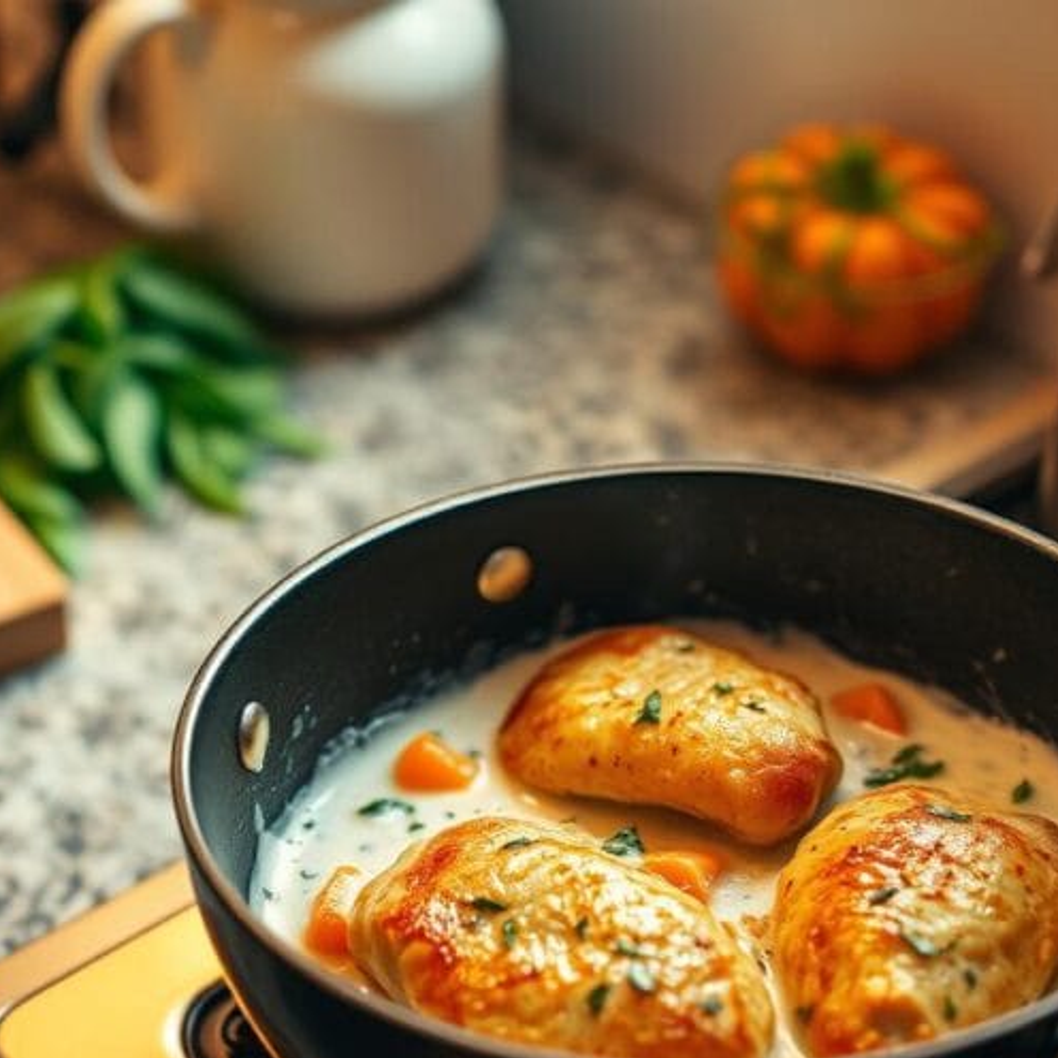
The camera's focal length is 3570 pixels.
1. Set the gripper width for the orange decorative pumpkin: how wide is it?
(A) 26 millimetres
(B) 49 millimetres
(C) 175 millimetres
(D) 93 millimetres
D
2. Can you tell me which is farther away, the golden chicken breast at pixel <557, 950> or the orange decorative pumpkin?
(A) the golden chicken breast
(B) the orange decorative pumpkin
B
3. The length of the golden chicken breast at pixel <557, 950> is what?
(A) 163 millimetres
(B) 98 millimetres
B
